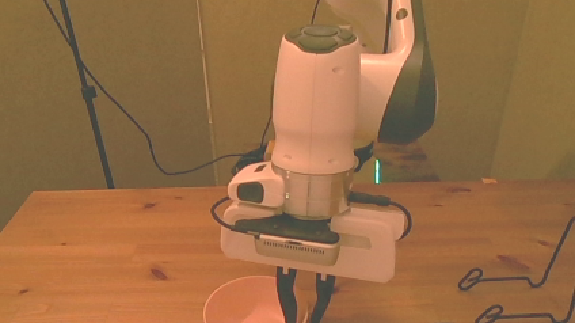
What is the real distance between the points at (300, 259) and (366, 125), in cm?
16.5
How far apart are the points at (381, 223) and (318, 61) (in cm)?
17.6
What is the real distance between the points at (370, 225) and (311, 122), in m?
0.13
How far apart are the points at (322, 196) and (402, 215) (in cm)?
9.0
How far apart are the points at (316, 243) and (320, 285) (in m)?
0.06
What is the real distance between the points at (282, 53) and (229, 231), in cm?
20.6
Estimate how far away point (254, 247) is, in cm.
61.3
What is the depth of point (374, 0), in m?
0.68
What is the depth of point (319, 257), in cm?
59.3
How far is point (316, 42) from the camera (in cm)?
49.3
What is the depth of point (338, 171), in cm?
53.9
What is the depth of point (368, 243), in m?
0.57
